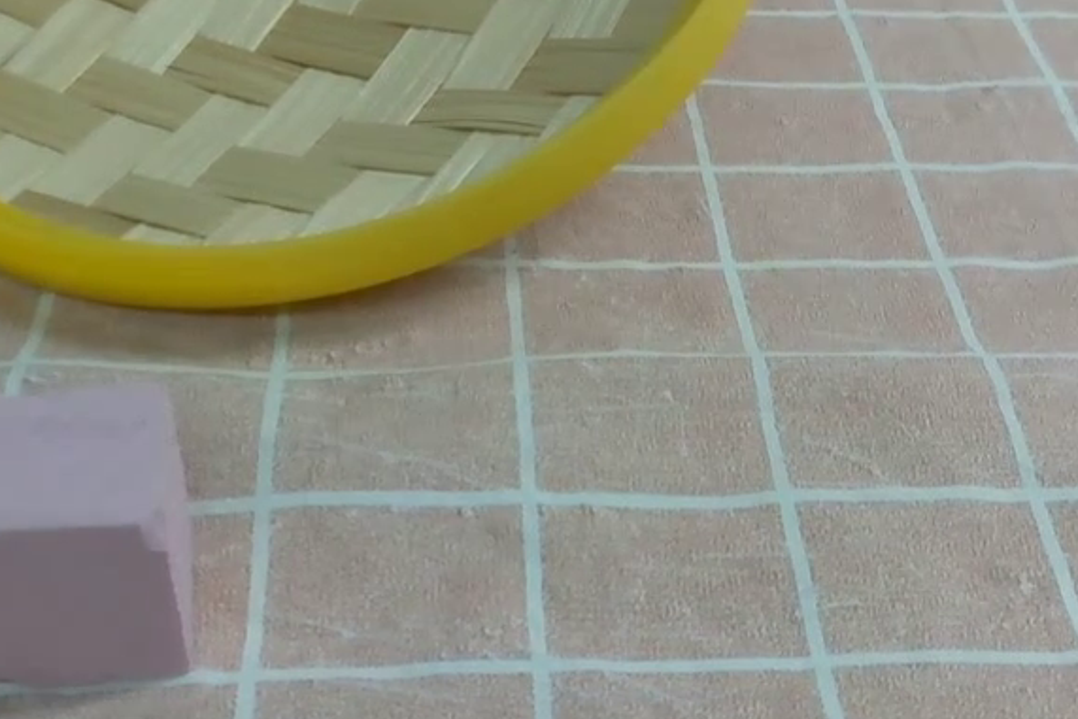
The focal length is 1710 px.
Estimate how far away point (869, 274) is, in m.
0.37
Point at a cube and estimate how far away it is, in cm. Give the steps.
Location: (65, 525)
Edge pixels: (49, 394), (76, 685)
Span in the image = √((76 − 49)² + (685 − 394)²) = 292 px
True span ≈ 4.7 cm
Depth = focal length × true span ÷ span in the image = 1710 × 4.7 ÷ 292 = 27.5 cm
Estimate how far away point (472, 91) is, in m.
0.38
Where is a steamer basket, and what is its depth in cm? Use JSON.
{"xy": [248, 38], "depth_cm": 40.7}
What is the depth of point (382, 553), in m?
0.30
